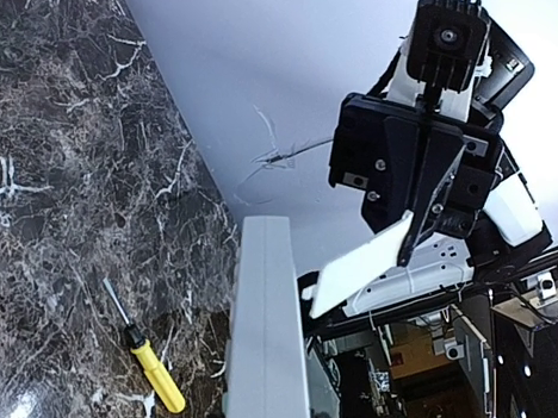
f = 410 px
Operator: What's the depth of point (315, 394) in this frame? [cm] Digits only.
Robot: 80.9
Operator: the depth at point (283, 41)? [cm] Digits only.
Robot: 64.4
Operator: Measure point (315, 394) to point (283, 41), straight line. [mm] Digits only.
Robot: 698
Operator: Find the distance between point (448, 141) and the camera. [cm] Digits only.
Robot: 20.4
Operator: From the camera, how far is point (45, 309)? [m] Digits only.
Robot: 0.255
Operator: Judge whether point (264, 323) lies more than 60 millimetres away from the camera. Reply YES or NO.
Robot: YES
